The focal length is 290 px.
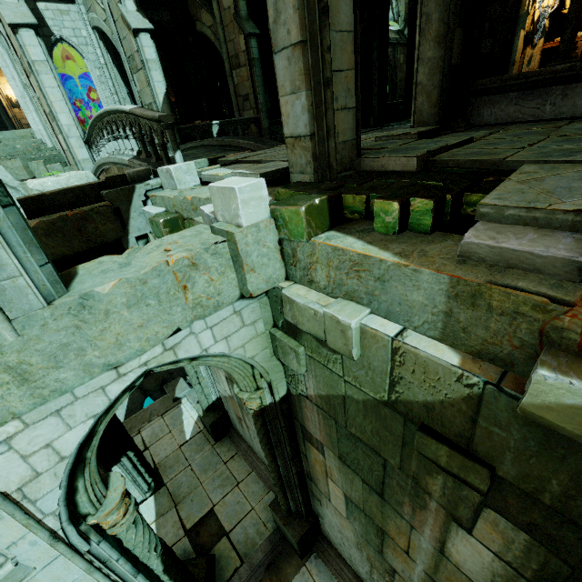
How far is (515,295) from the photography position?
1.74 m

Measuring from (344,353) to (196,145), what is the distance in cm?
1191

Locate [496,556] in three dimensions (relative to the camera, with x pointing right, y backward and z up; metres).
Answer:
(1.86, -2.63, -2.41)

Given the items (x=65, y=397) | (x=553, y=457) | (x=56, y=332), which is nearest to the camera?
(x=553, y=457)

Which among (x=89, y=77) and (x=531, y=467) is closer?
(x=531, y=467)

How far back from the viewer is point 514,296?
174cm

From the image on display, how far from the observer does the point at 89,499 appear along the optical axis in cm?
320

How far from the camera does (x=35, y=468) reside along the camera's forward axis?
2.54 meters

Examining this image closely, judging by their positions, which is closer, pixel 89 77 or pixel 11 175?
pixel 11 175

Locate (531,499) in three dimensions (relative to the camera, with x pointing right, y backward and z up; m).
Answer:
(1.72, -2.09, -1.50)

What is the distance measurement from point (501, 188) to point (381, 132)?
6.45m

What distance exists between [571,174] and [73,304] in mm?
3961

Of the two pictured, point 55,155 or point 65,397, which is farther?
point 55,155

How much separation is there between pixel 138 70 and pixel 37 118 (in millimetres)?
6407

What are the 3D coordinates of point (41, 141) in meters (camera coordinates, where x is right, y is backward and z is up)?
(-13.46, -15.69, 8.06)

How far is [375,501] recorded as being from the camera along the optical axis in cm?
404

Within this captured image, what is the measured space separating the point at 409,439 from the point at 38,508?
3.52 metres

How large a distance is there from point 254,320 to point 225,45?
20.0 metres

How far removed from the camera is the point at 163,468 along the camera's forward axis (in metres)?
9.02

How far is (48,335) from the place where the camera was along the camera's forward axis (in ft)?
7.43

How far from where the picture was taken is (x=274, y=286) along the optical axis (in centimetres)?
343

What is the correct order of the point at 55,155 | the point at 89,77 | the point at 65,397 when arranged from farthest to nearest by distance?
the point at 89,77, the point at 55,155, the point at 65,397

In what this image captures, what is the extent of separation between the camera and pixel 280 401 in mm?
4613
